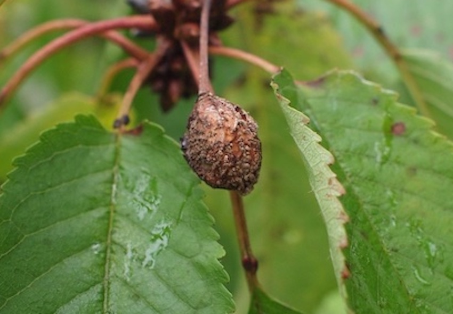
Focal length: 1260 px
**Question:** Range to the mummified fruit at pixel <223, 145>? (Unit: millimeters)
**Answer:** 172 millimeters

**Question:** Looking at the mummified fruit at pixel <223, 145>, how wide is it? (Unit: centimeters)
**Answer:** 1.1 centimeters

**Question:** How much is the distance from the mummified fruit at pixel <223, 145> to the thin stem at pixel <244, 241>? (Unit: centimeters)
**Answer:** 2.6 centimeters

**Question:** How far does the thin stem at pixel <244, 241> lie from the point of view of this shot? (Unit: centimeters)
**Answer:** 19.3 centimeters

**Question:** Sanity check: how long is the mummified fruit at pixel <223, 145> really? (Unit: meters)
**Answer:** 0.015 meters

